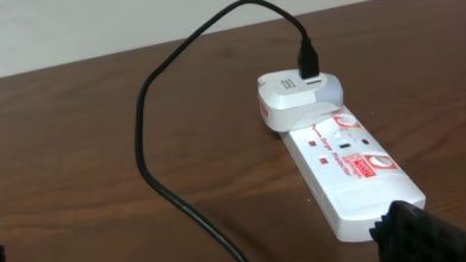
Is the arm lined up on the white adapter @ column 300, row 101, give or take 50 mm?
Nope
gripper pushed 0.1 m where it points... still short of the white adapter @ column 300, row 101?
Yep
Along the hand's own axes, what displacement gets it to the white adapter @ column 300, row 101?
Right by 103 mm, then down by 61 mm, then forward by 225 mm
